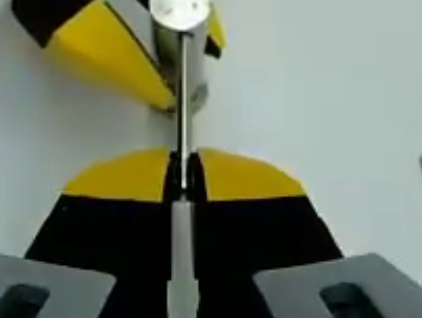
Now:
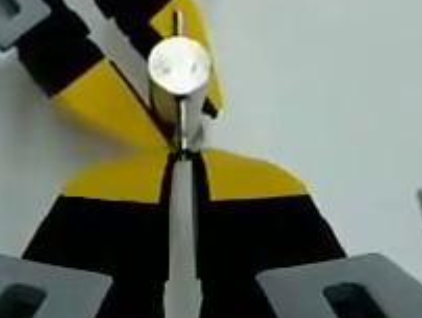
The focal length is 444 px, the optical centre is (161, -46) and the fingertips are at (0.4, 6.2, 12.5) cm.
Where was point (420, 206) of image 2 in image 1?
out of view
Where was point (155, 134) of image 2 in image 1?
[155, 78]
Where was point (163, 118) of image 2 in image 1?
[165, 53]
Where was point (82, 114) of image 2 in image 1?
[77, 51]
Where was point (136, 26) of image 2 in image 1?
out of view
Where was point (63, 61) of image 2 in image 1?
[57, 1]
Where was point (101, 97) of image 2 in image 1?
[97, 35]
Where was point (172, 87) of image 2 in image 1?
[174, 24]
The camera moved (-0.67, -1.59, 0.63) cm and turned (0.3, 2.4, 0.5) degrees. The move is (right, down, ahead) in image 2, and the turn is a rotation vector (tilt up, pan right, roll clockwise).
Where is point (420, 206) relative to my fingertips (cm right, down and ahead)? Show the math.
Same point in image 1: out of view, so can't triangulate
Depth: about 14.8 cm
Right of the camera: about 11.5 cm
Down from the camera: about 11.1 cm
From the fingertips = (right, down, depth) - fingertips = (11.5, 11.1, 14.8) - (0.4, 6.2, 12.5) = (11.1, 4.9, 2.3) cm
Between the fingers? no
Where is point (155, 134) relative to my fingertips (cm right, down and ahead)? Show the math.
Same point in image 1: (155, 78)
Lens distortion: too large to triangulate
Depth: about 13.9 cm
Right of the camera: about -0.2 cm
Down from the camera: about 6.0 cm
From the fingertips = (right, down, depth) - fingertips = (-0.2, 6.0, 13.9) - (0.4, 6.2, 12.5) = (-0.6, -0.2, 1.4) cm
Between the fingers? maybe
